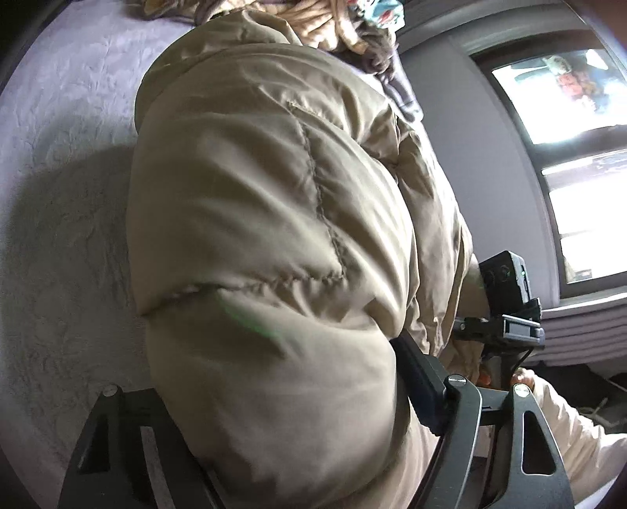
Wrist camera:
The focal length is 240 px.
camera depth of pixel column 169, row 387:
4.9 centimeters
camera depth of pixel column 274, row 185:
6.5 centimeters
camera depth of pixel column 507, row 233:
79.9 centimeters
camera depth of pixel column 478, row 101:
75.0 centimeters
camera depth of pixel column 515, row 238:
77.4 centimeters
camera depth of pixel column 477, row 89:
73.4 centimeters
